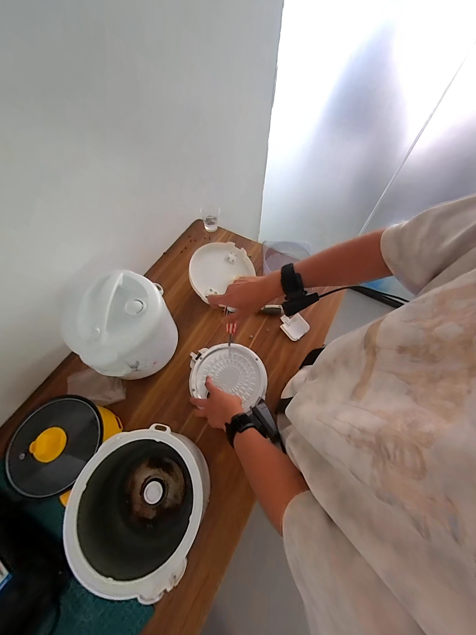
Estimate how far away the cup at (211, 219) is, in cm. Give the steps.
Edges: (210, 205), (210, 232)
Actual span ~ 10.4 cm
Span in pixels = 232 - 205 = 27 px
Focal length ~ 240 px
Distance from the camera = focal length * actual span / span in pixels = 240 * 10.4 / 27 = 92.4 cm
